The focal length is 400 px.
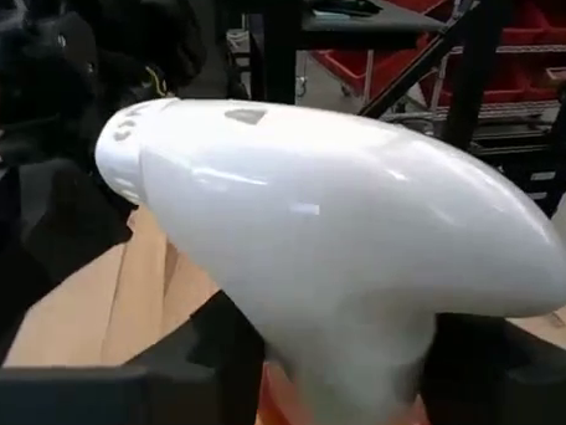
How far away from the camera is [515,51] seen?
2059 mm

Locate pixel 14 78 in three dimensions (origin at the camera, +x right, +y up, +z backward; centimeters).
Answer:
(-12.6, 6.3, -19.2)

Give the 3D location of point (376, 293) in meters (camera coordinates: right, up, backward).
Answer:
(0.016, -0.014, -0.068)

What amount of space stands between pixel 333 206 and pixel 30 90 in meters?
0.194

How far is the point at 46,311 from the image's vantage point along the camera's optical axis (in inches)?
15.90

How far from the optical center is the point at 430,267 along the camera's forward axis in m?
0.064

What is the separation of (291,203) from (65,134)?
0.617 ft

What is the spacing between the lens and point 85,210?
7.90 inches

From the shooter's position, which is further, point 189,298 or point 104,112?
point 189,298

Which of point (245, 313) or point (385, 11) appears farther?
point (385, 11)

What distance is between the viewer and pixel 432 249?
6.3 centimetres

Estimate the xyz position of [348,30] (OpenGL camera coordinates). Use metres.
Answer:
(0.153, 0.425, -0.931)

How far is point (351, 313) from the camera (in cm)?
7.1

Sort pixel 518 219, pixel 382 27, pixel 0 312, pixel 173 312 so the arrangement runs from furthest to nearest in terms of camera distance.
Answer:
pixel 382 27 > pixel 173 312 > pixel 0 312 > pixel 518 219

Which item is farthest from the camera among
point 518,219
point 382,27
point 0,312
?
point 382,27

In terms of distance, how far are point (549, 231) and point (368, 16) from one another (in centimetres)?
104.3

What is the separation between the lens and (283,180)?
0.223 ft

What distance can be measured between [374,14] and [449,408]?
1.073 meters

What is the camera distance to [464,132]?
0.604 metres

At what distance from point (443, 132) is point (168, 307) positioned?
0.481 metres

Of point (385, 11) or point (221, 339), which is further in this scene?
point (385, 11)

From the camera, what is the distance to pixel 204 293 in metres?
0.427

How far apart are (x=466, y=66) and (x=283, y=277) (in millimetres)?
582
